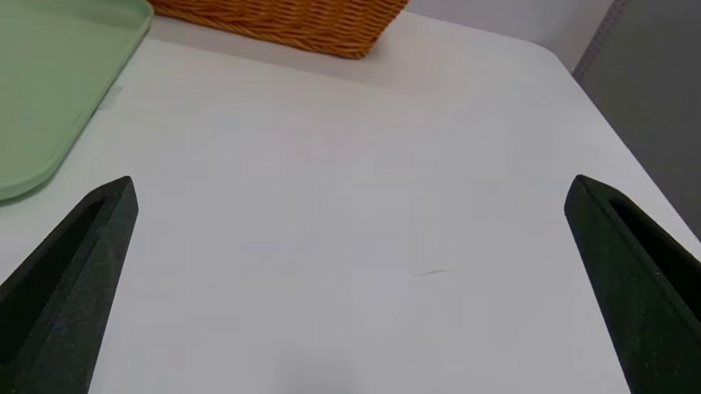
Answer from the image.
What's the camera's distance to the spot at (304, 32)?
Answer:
Approx. 18.1 inches
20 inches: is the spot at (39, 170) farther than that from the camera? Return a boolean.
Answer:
False
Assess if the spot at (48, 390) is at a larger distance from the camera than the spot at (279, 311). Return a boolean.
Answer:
False
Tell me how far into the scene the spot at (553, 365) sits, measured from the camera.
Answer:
Approx. 10.3 inches
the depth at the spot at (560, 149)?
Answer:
Approx. 17.7 inches
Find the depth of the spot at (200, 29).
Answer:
Approx. 17.8 inches
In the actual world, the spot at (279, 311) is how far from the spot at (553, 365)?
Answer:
Approx. 5.1 inches
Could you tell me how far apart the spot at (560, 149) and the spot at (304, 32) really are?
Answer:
Approx. 8.7 inches
